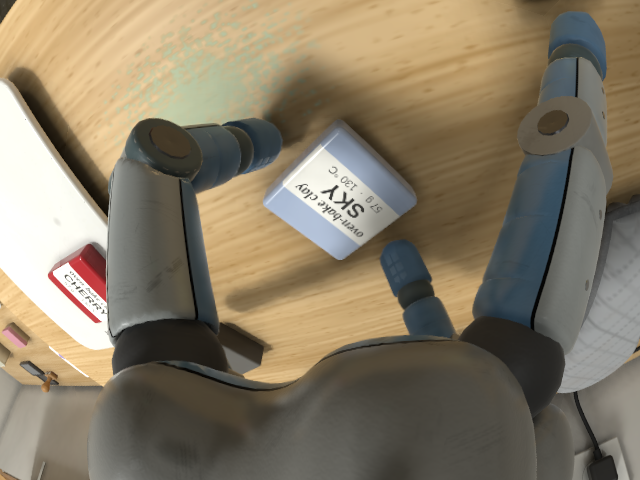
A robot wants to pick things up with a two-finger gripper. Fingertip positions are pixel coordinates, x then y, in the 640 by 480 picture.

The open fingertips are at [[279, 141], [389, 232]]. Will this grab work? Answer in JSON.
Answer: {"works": true}

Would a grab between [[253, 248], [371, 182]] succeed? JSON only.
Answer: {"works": false, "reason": "finger_hits_object"}

